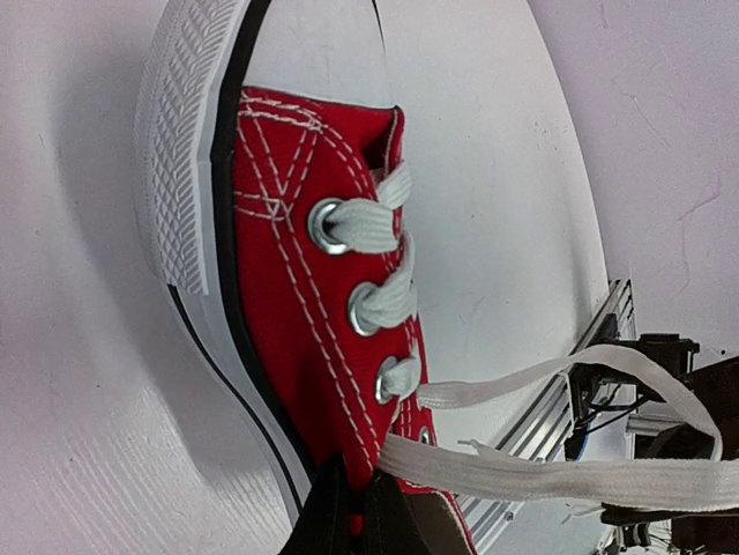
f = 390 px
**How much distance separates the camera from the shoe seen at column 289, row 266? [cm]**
Its depth is about 7.1 cm.

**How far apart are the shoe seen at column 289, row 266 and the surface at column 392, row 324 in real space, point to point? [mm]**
That's roughly 25 mm.

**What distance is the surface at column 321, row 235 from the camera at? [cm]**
It's 7.2 cm away.

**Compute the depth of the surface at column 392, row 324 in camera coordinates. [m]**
0.080 m or so.

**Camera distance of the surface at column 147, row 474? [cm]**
Looks like 16.3 cm.

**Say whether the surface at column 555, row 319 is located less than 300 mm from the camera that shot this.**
No

